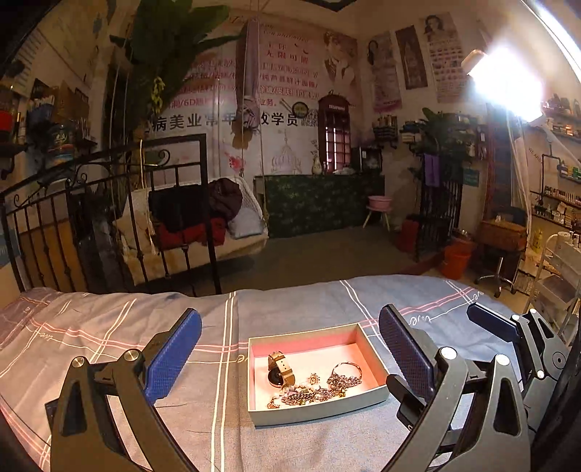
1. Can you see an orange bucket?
Yes
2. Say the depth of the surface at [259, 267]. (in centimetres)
196
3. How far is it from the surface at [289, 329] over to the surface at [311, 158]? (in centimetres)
297
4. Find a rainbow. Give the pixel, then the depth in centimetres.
No rainbow visible
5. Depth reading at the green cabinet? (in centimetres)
277
